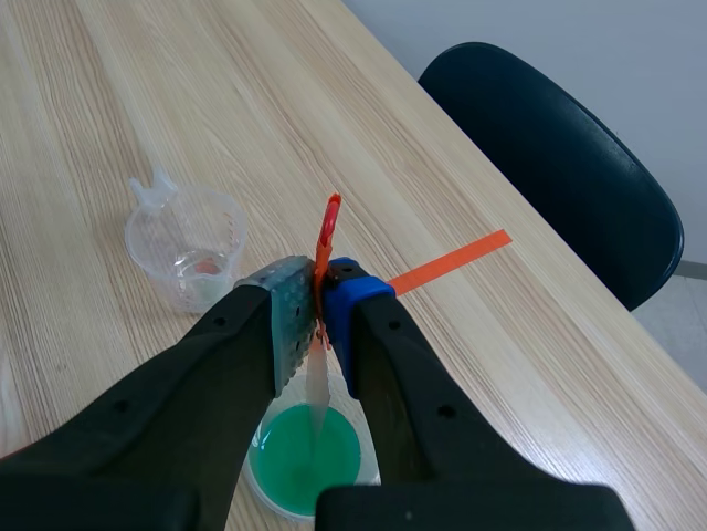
What depth does the camera see the surface at (354,428) at (inches)? -> about 13.6 inches
What depth does the camera see the surface at (185,29) at (inches)? -> about 24.4 inches
What depth does the camera see the surface at (63,144) at (inches)? -> about 18.9 inches
What depth does the camera see the surface at (463,344) at (inches)? -> about 16.8 inches
What depth does the camera see the surface at (359,434) at (inches)? -> about 13.7 inches
What depth does the camera see the surface at (574,295) at (inches)? -> about 18.8 inches
From this vantage point, how far off is the surface at (477,22) (inches)? -> about 32.2 inches
